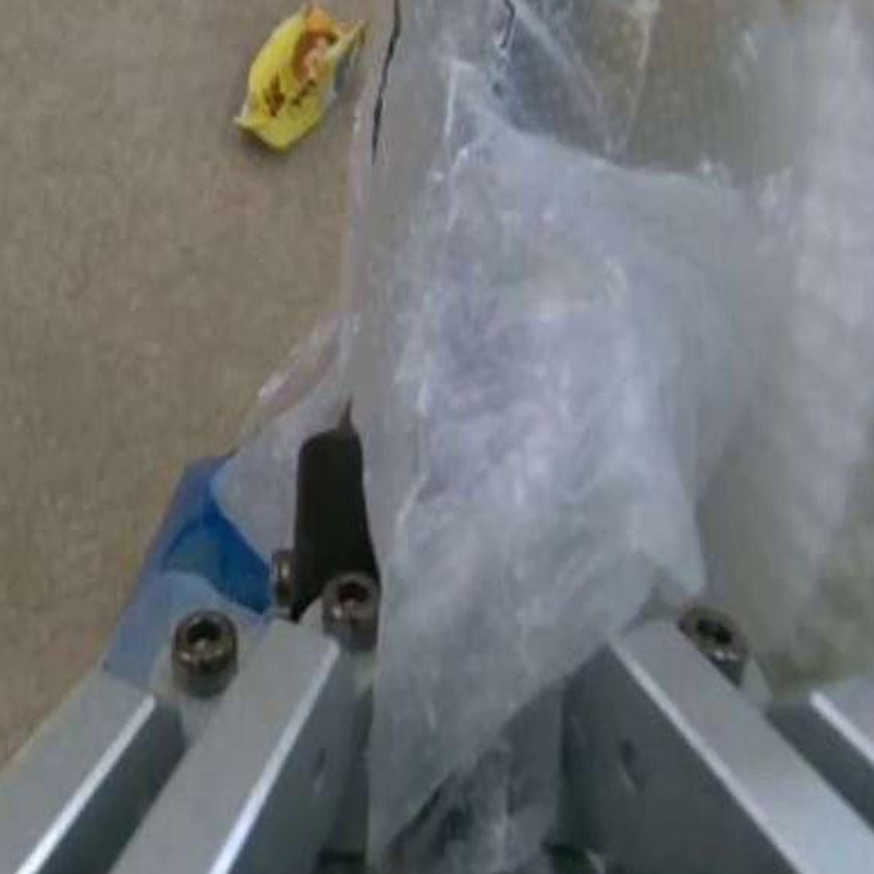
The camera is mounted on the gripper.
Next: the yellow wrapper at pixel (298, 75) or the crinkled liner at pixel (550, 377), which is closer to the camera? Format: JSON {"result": "crinkled liner"}
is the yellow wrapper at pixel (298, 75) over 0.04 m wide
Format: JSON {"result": true}
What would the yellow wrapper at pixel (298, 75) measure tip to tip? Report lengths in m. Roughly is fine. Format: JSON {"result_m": 0.09}
